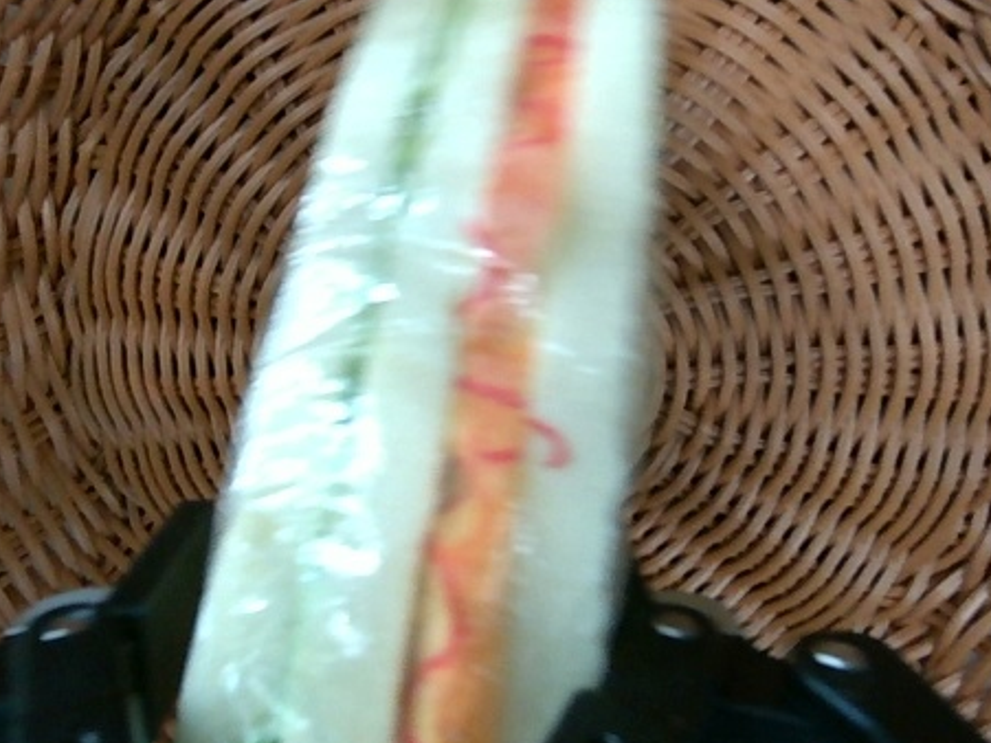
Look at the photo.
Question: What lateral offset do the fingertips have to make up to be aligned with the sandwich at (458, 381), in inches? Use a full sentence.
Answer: The lateral shift required before the jaws line up with the sandwich at (458, 381) is 0.4 inches right.

